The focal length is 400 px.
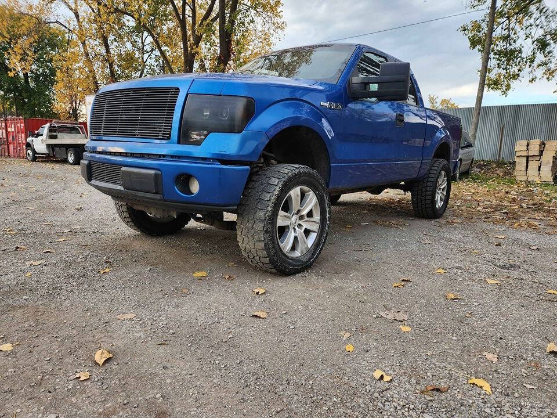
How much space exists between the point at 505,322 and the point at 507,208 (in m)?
5.50

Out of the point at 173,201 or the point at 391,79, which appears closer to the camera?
the point at 173,201

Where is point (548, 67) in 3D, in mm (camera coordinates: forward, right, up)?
(16781, 11362, 5944)

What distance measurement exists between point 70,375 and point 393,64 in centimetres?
320

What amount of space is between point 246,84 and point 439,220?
4130mm

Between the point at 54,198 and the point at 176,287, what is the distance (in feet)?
17.6

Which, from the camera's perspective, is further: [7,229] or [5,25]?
[5,25]

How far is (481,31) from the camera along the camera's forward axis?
54.3 feet

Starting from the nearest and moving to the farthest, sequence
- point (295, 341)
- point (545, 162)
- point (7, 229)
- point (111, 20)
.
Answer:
point (295, 341) → point (7, 229) → point (545, 162) → point (111, 20)

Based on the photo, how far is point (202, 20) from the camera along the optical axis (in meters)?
17.3

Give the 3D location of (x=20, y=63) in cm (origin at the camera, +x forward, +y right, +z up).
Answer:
(2280, -1474, 831)

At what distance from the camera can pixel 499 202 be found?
315 inches

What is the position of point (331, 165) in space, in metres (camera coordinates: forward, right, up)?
(3.63, 0.48, 0.39)

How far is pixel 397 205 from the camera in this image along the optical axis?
24.1 ft

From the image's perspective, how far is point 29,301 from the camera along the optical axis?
8.75 ft

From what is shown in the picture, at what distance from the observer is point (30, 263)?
3.38 meters

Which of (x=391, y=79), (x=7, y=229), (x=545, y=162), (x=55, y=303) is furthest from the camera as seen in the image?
(x=545, y=162)

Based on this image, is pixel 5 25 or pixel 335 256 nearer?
pixel 335 256

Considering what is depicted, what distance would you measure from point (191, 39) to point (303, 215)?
17.4 metres

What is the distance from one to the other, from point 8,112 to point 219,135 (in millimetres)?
59873

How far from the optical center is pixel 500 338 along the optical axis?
2.31 meters

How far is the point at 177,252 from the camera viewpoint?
12.5ft

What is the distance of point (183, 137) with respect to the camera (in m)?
2.82
